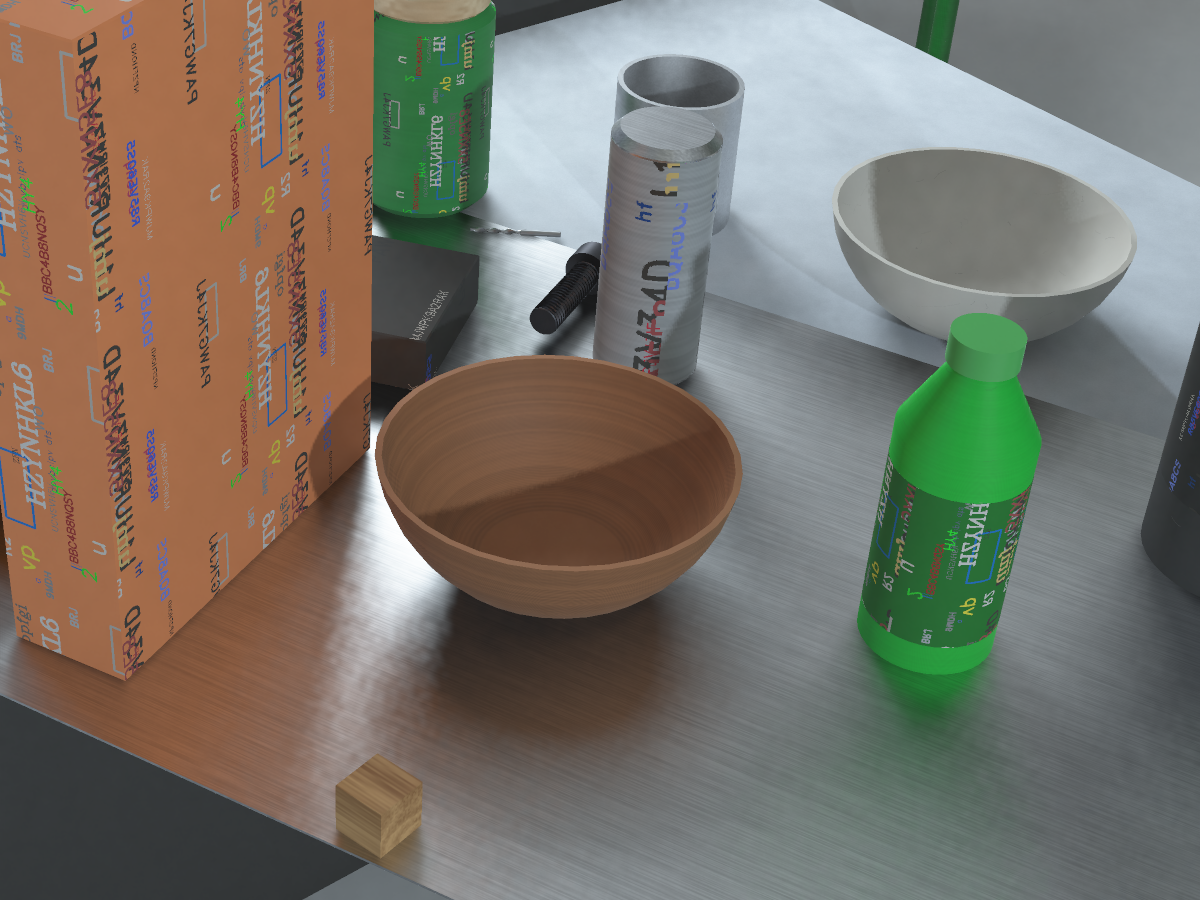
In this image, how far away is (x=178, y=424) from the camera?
0.797 m

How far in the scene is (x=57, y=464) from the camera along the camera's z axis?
30.39 inches

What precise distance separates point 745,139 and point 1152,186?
9.83 inches

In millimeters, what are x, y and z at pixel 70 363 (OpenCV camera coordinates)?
(-192, -31, 740)

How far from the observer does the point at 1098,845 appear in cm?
78.7

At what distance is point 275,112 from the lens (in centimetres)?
79.0

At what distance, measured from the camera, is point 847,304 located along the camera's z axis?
1106 millimetres

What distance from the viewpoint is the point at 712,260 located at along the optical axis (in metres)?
1.134

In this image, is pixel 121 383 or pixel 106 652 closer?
pixel 121 383

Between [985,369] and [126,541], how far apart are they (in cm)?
33.8

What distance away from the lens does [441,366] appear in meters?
1.026

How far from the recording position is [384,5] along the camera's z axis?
107.7 cm

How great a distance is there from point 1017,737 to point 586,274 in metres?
0.364

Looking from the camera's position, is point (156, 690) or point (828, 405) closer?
point (156, 690)

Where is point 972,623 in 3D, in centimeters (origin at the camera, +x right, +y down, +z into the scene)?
(15.5, 7.2, 84.8)

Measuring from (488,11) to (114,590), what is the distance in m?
0.442

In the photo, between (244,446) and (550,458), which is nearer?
(244,446)
